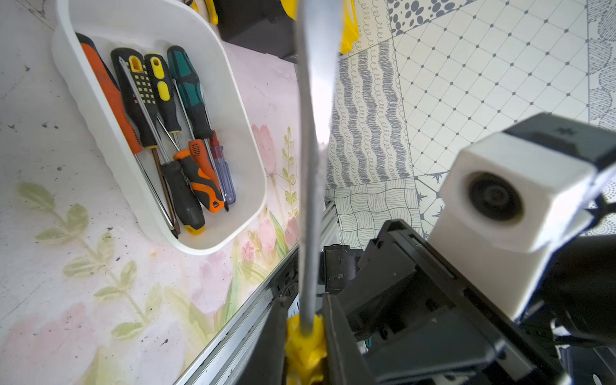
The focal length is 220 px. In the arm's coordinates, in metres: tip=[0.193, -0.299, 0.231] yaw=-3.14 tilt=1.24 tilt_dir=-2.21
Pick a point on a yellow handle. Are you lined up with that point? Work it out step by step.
Yellow handle: at (304, 343)
Spot straight below the gripper: (96, 296)
Error right in the picture ≈ -0.024 m, after correcting for the viewing angle (in raw pixels, the point is right of the landing spot)
Error up in the picture ≈ -0.006 m
Picture right, in the arm's axes = (cos(yaw), sin(yaw)) = (cos(-3.14), sin(-3.14)) = (-1.000, -0.002)
Picture up, in the arm's axes = (-sin(yaw), cos(yaw)) = (0.002, -1.000)
Move = error right · picture right + error up · picture up = -0.024 · (-1.000, -0.002) + (-0.006) · (0.002, -1.000) = (0.024, 0.006) m
Target = tip + move = (0.193, -0.299) + (0.024, 0.006) = (0.217, -0.293) m
Distance to move = √(0.024² + 0.006²) = 0.025 m
Lined up (within 0.02 m)? 0.025 ≥ 0.02, so no
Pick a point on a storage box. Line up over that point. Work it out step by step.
Storage box: at (239, 110)
Spot straight below the gripper: (96, 296)
Error right in the picture ≈ 0.070 m
Error up in the picture ≈ 0.220 m
Picture right, in the arm's axes = (cos(yaw), sin(yaw)) = (cos(-3.14), sin(-3.14)) = (-1.000, -0.002)
Picture up, in the arm's axes = (-sin(yaw), cos(yaw)) = (0.002, -1.000)
Move = error right · picture right + error up · picture up = 0.070 · (-1.000, -0.002) + 0.220 · (0.002, -1.000) = (-0.070, -0.220) m
Target = tip + move = (0.193, -0.299) + (-0.070, -0.220) = (0.123, -0.519) m
Distance to move = √((-0.070)² + (-0.220)²) = 0.231 m
Lined up before moving (within 0.02 m)? 0.231 ≥ 0.02, so no
